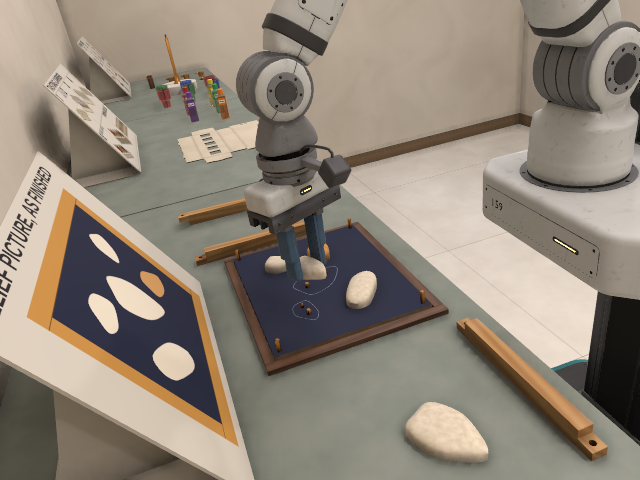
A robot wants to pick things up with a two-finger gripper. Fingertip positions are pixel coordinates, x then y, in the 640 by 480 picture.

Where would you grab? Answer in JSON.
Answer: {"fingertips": [[432, 465], [464, 410]]}

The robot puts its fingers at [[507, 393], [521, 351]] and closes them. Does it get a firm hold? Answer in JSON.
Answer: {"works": true}

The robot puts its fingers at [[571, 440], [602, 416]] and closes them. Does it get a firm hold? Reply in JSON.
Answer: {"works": false, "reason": "off_balance"}

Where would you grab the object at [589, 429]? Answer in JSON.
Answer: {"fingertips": [[482, 375], [559, 381]]}

